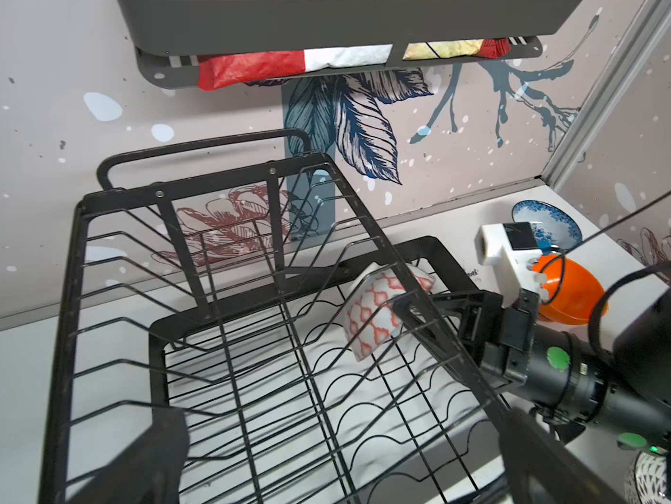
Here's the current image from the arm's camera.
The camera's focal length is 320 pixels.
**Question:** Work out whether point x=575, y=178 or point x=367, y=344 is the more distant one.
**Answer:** Point x=575, y=178

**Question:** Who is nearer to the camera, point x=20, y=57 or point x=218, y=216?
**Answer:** Point x=20, y=57

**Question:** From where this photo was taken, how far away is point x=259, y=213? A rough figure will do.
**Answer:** About 535 mm

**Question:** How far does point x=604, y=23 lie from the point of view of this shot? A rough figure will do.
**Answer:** About 536 mm

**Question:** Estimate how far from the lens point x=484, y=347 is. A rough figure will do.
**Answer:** About 236 mm

